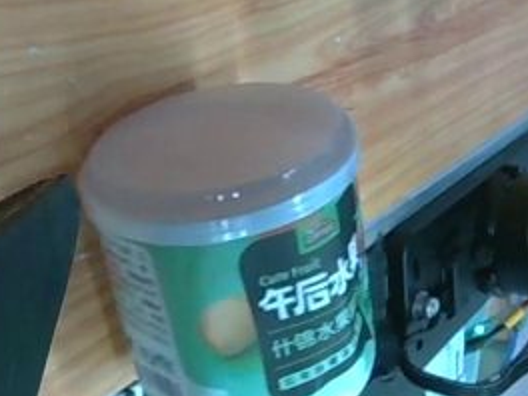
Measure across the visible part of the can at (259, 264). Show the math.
Physical size ≈ 6.0 cm
Opposite edges: (112, 277), (363, 255)
Size in pixels = √((363 - 112)² + (277 - 255)²) = 252 px
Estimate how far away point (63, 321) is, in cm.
20.2
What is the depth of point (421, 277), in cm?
34.7
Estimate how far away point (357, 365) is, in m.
0.198
